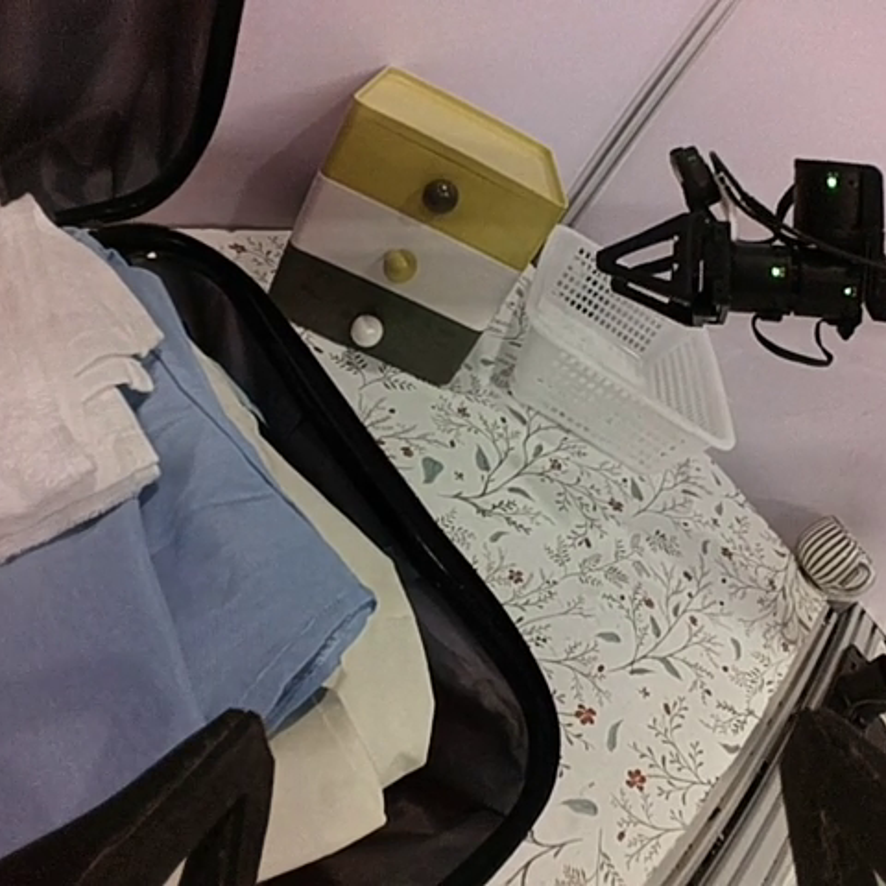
Align with the blue garment at (65, 683): left or right?

left

In the approach direction, what's the distance between the fingertips and the blue garment at (65, 683)?

19mm along the approach axis.

